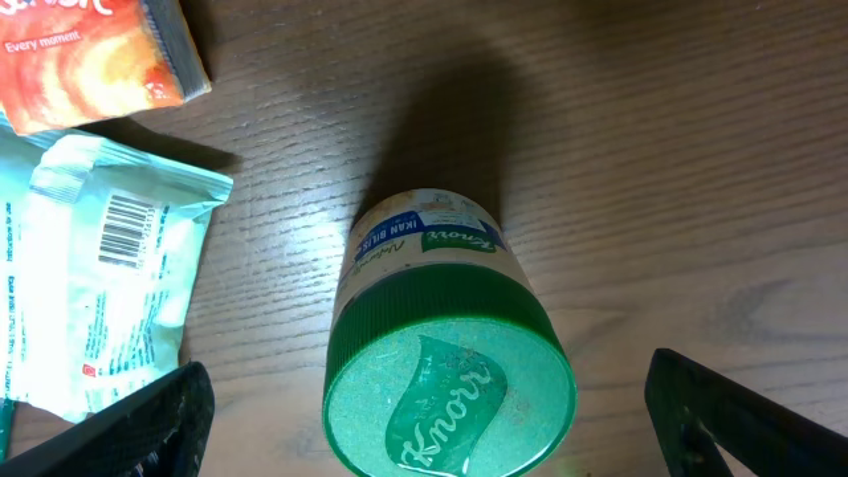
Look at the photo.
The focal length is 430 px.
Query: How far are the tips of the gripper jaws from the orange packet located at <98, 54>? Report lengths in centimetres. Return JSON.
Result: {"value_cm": 12.2}
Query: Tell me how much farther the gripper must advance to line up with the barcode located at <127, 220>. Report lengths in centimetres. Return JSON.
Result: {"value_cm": 5.9}
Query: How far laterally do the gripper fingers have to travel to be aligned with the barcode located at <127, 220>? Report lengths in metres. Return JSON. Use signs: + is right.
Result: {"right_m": -0.098}
